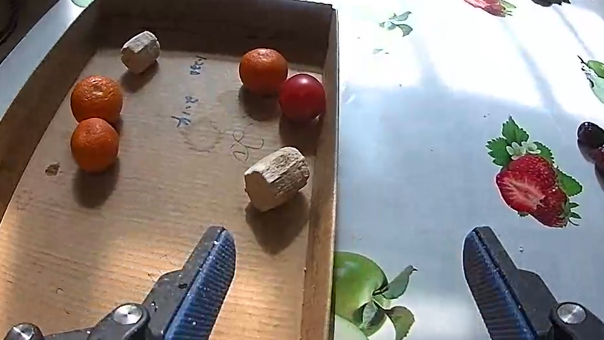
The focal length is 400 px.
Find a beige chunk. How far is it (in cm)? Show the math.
Position in the image: (277, 176)
Opposite edges: (248, 196), (305, 160)
Span in pixels = √((305 - 248)² + (196 - 160)²) = 67 px
True span ≈ 3.6 cm
Distance = focal length × true span / span in pixels = 400 × 3.6 / 67 = 21.5 cm
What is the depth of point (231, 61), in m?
0.291
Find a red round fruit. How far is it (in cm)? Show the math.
Position in the image: (302, 96)
Opposite edges: (302, 73), (302, 121)
Span in pixels = 121 - 73 = 48 px
True span ≈ 3.1 cm
Distance = focal length × true span / span in pixels = 400 × 3.1 / 48 = 25.8 cm
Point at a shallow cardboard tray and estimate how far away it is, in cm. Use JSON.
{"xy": [49, 244], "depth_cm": 17.1}
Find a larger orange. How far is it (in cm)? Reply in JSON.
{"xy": [96, 96], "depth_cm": 21.2}
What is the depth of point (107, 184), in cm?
20.5
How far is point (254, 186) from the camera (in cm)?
20.3
